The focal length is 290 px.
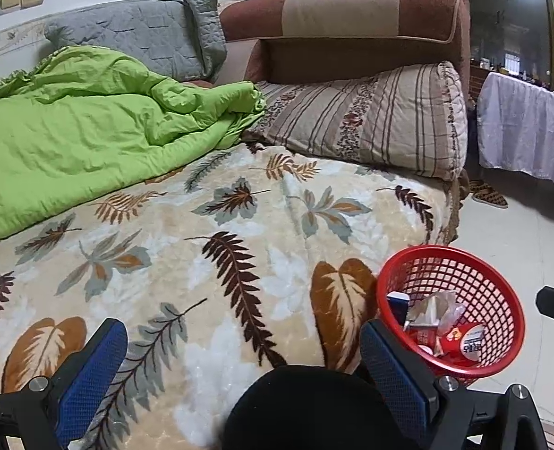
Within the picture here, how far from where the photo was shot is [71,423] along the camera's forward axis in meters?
0.051

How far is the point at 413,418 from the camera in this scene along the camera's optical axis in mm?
66

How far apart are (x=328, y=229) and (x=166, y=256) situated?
238mm

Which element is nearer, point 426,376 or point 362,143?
point 426,376

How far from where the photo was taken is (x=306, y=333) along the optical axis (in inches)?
11.19

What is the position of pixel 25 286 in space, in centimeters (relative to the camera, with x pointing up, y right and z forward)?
(-9.1, -38.2, 31.2)

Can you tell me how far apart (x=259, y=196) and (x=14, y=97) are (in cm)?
83.5

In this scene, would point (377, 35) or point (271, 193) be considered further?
point (377, 35)

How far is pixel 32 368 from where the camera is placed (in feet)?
0.651

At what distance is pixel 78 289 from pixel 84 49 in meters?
0.772

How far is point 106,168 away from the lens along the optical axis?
597mm

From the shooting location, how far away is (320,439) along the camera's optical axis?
142 mm

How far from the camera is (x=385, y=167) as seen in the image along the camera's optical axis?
2.070 ft

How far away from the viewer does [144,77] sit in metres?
0.718

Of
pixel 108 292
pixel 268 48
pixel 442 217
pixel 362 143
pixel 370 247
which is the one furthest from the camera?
pixel 268 48

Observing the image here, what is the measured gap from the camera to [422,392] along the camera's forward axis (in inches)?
2.67

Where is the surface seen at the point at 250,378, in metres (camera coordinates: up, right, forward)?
(-0.140, -0.021, 0.238)

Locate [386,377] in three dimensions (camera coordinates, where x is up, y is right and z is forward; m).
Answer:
(-0.054, 0.041, 0.089)

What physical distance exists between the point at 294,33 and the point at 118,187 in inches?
29.82

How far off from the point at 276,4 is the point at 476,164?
1.621 metres

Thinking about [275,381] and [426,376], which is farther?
[275,381]

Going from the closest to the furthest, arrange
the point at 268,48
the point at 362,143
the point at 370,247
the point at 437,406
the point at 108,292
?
the point at 437,406
the point at 108,292
the point at 370,247
the point at 362,143
the point at 268,48

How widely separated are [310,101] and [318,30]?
0.852ft
